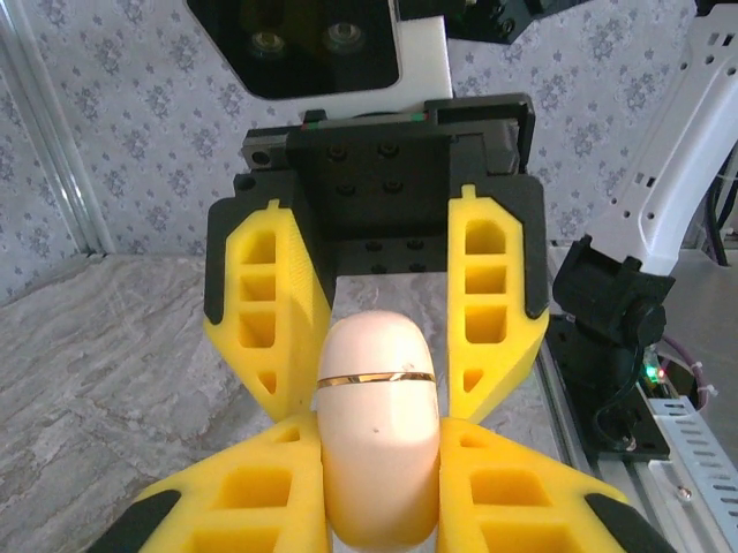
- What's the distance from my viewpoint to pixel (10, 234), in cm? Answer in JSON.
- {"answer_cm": 66.6}
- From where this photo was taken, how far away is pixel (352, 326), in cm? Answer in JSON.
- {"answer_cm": 8.2}
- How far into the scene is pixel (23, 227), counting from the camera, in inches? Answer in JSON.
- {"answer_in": 27.1}
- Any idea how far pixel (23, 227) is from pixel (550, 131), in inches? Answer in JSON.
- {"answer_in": 31.7}
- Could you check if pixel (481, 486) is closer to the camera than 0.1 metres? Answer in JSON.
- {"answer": true}
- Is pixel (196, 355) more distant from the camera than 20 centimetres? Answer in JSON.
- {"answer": true}
